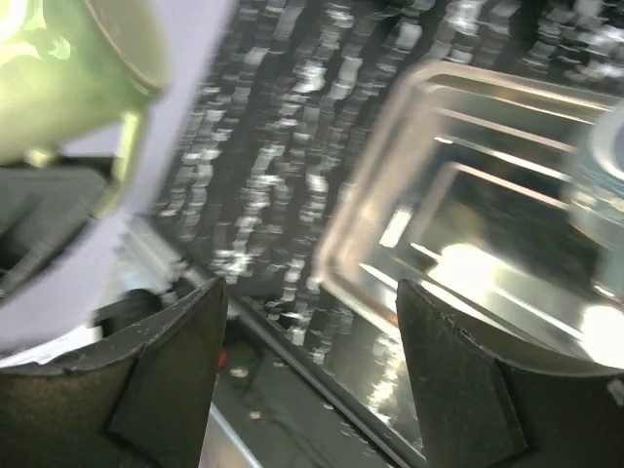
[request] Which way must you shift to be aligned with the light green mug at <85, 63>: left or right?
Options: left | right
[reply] left
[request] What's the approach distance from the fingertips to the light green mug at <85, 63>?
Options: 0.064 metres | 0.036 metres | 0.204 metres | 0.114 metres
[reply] 0.064 metres
